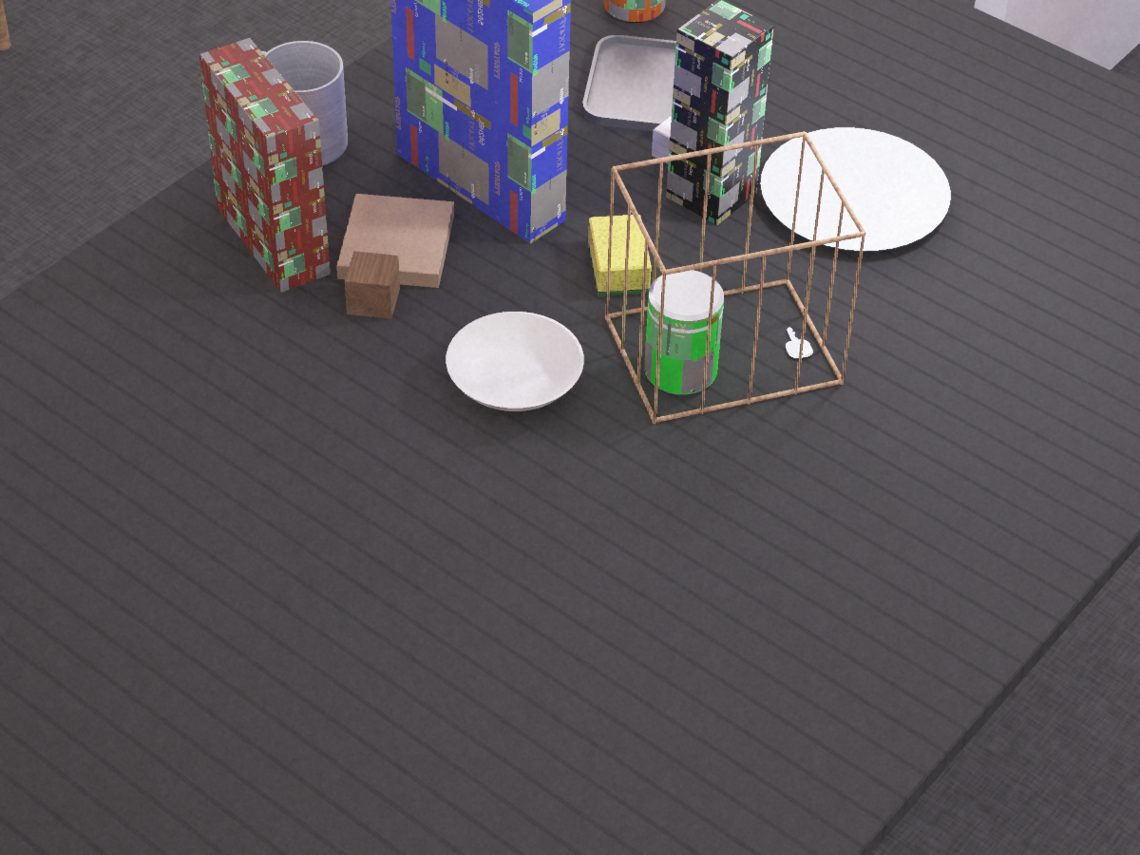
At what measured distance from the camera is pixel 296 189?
2330 mm

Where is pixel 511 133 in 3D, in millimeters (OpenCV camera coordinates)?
(-61, -305, 2391)

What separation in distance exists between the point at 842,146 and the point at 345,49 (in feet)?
5.288

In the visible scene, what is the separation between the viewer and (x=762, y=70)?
7.892 ft

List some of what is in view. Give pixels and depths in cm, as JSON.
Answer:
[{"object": "block", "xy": [372, 284], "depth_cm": 235.7}, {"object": "bowl", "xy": [515, 360], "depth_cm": 234.5}]

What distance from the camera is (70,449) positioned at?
7.388 feet

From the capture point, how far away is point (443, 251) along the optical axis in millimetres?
2434

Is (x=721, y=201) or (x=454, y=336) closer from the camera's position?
(x=454, y=336)

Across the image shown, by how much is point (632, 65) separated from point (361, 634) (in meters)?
0.889

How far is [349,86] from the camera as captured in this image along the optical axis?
104.57 inches

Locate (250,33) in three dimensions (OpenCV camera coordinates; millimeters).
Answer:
(-558, -687, 4023)

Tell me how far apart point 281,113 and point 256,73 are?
0.071 m

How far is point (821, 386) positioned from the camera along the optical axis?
2.327 meters

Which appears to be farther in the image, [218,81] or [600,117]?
[600,117]

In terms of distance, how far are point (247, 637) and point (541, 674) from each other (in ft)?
0.885

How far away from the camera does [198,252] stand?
2.455 metres

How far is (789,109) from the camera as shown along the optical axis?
8.672 ft
